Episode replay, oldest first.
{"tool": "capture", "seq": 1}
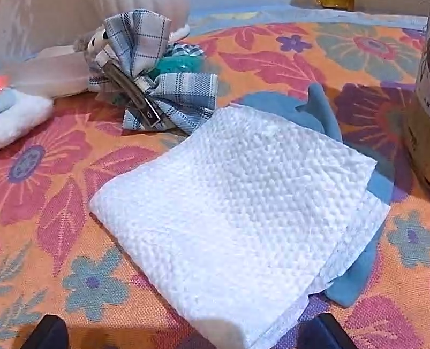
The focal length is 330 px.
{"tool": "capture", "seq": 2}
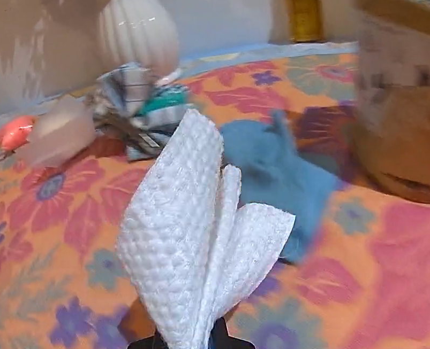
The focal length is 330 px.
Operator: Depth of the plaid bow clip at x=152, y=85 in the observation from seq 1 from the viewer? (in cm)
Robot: 19.2 cm
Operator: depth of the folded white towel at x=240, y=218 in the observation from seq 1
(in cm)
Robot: 13.2 cm
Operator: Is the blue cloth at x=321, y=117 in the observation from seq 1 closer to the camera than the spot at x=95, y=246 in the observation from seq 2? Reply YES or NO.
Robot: YES
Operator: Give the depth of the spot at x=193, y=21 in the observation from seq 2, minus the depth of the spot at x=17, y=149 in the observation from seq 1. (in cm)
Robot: 21.4 cm
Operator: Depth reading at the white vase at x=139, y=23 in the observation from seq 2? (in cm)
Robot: 32.1 cm
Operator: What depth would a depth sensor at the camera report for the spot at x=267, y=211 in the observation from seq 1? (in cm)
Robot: 12.9 cm
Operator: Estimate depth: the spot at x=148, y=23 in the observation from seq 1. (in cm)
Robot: 17.1 cm
